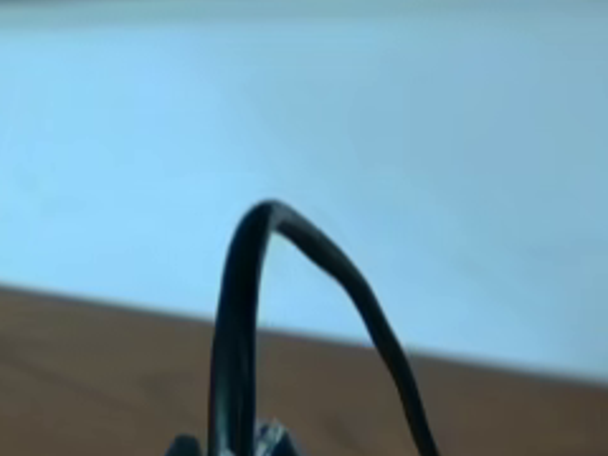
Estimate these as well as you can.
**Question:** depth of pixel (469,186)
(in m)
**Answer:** 0.685

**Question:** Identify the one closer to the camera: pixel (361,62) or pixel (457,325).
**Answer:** pixel (361,62)

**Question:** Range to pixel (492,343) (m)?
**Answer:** 0.771

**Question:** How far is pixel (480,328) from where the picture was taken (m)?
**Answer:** 0.767

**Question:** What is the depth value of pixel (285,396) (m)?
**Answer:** 0.800

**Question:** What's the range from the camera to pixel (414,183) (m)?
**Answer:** 0.703

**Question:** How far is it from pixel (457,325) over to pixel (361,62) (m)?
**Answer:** 0.268

